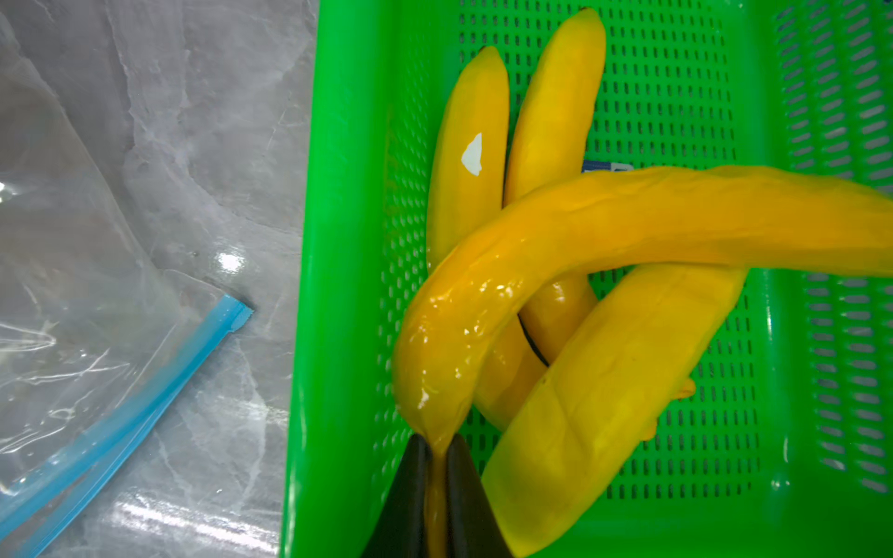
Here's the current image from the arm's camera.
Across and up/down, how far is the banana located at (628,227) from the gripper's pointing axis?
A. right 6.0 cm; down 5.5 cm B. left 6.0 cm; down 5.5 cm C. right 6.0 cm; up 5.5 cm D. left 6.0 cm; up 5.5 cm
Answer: C. right 6.0 cm; up 5.5 cm
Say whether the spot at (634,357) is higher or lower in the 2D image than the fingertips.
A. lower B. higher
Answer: B. higher
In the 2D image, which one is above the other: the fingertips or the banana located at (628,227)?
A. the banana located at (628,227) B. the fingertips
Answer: A. the banana located at (628,227)
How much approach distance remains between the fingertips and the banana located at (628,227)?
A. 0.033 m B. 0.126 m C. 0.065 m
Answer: A. 0.033 m
